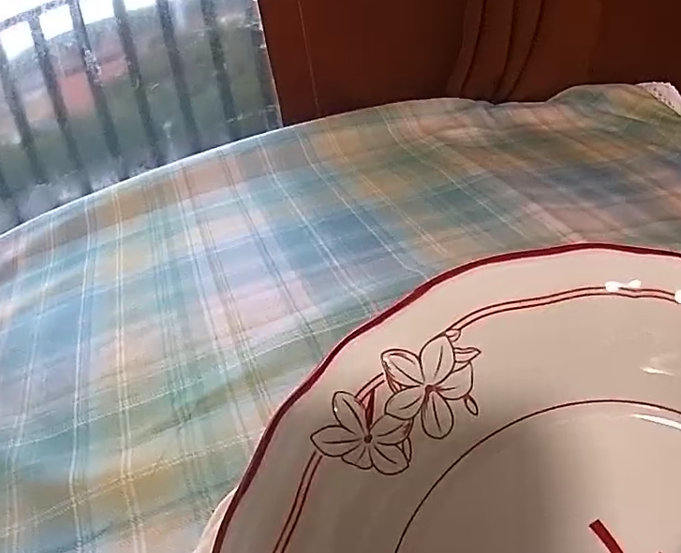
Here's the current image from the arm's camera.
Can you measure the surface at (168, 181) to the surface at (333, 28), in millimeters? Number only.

194

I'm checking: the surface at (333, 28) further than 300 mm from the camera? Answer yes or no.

Yes

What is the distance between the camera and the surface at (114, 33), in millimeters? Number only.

1695

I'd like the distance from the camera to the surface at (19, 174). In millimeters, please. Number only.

1798

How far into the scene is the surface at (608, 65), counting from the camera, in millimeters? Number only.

519

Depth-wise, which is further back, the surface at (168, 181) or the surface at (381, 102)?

surface at (381, 102)

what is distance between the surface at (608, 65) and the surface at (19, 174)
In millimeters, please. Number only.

1882

